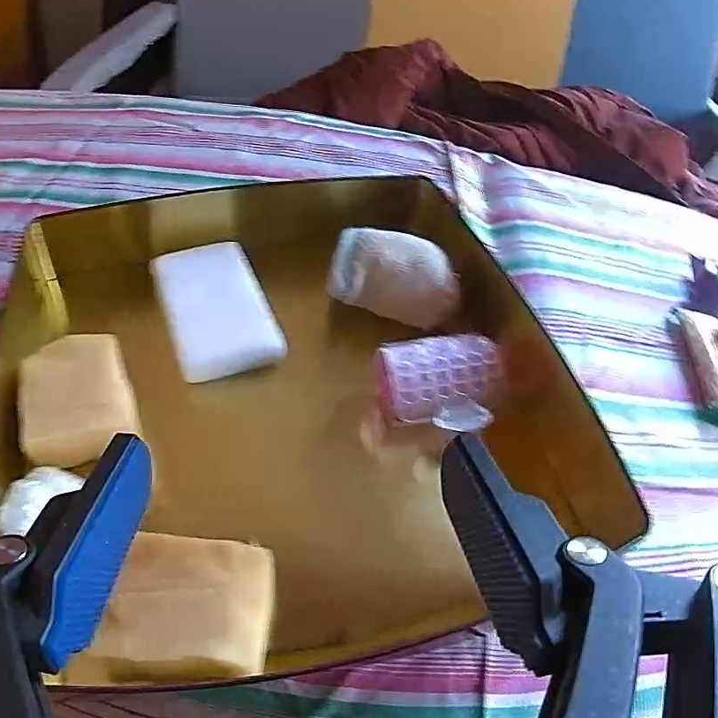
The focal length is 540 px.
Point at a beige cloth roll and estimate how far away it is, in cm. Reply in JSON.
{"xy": [395, 275], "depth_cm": 31.2}
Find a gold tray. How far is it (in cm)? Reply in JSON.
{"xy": [378, 527], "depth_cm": 24.1}
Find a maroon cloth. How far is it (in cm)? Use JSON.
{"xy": [518, 113], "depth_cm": 60.4}
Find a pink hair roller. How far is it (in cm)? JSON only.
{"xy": [440, 383], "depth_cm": 26.5}
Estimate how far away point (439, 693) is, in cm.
17.8
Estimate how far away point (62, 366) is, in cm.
25.4
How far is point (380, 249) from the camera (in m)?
0.319
